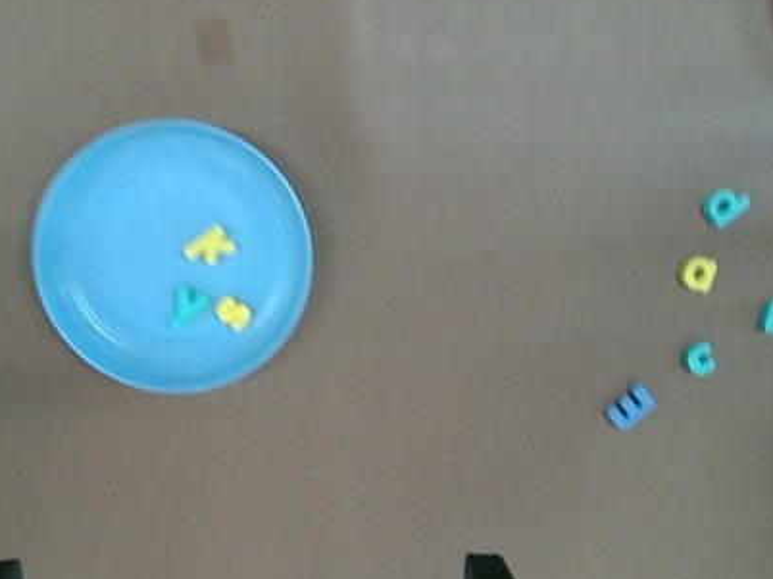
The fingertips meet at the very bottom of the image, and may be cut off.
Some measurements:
1. What is the depth gap between the gripper fingertips and the blue plate near (162, 320), along the approach direction only (meters)? Reply in plain English.
Around 0.40 m to go.
2. What's the left-right and up-down distance between where the gripper is pointing and the blue plate near (162, 320) (meters)? Reply in plain English.
Shift it 0.09 m to the left and 0.00 m up.
